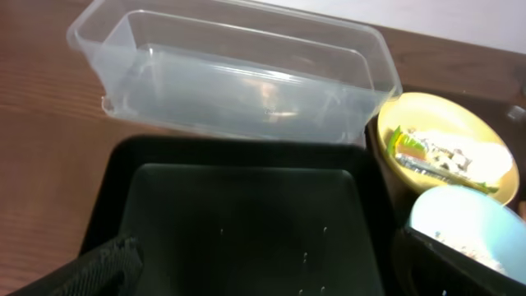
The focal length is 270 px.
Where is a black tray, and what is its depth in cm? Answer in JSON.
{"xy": [258, 217], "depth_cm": 27.3}
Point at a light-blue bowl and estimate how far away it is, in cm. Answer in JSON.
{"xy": [454, 210], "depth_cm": 27.8}
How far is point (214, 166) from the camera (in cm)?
29.9
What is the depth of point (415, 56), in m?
0.495
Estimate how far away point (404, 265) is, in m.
0.088
